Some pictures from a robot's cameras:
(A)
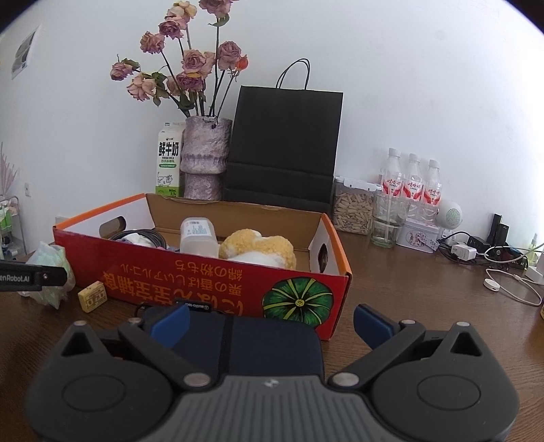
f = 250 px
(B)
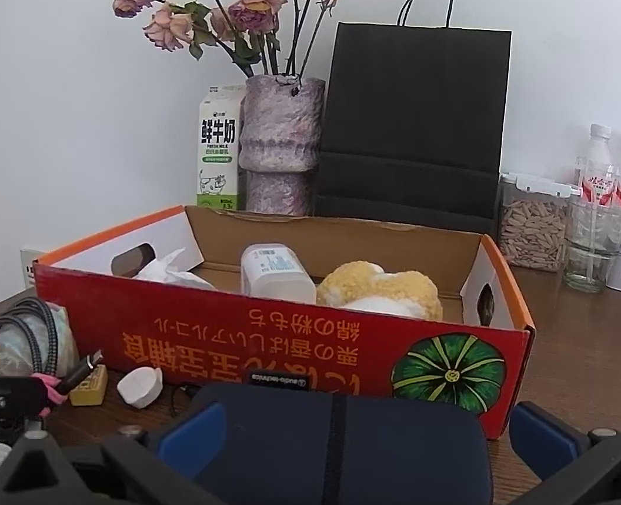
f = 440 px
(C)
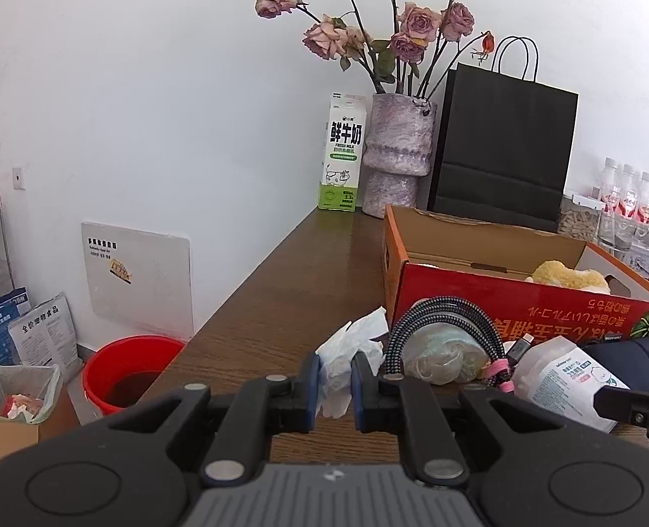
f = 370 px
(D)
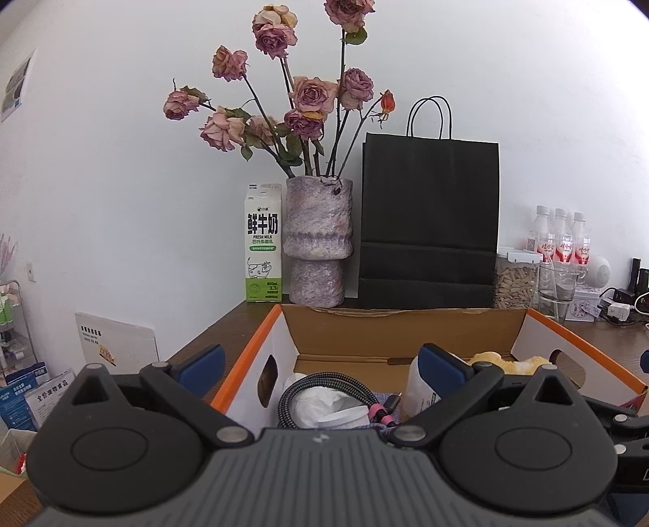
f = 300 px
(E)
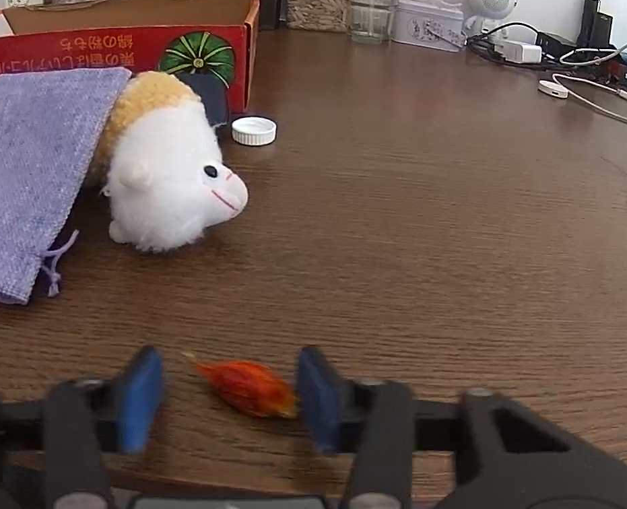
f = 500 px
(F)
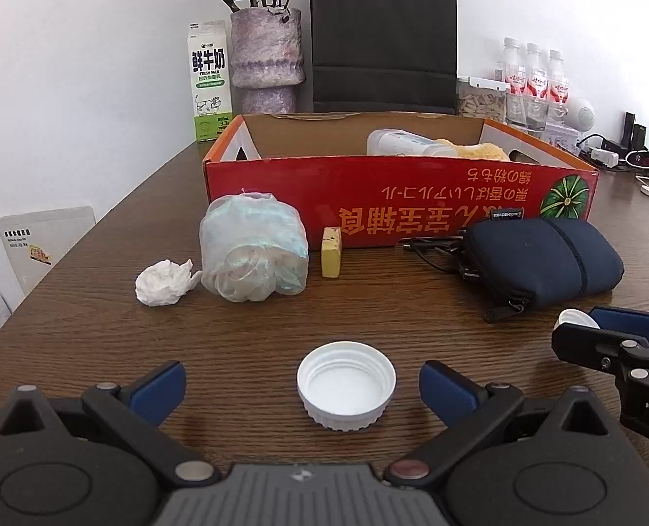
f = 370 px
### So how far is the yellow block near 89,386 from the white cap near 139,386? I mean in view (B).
3.3 centimeters

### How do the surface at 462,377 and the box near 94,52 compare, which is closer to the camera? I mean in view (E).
The surface at 462,377

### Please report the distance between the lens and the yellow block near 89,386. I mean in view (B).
23.6 centimeters

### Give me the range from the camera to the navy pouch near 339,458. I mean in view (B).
16.2 centimeters

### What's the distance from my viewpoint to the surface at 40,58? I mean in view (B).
95.2 centimeters

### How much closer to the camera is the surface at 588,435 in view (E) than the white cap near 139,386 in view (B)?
8.1 centimeters

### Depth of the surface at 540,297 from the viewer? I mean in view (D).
47.1 centimeters

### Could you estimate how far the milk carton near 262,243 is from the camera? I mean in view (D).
57.3 centimeters

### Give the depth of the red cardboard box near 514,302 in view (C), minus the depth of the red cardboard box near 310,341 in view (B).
6.1 centimeters

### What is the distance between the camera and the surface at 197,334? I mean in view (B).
24.2 centimeters

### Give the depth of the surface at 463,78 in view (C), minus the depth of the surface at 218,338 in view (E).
41.6 centimeters

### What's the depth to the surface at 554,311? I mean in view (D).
45.0 centimeters

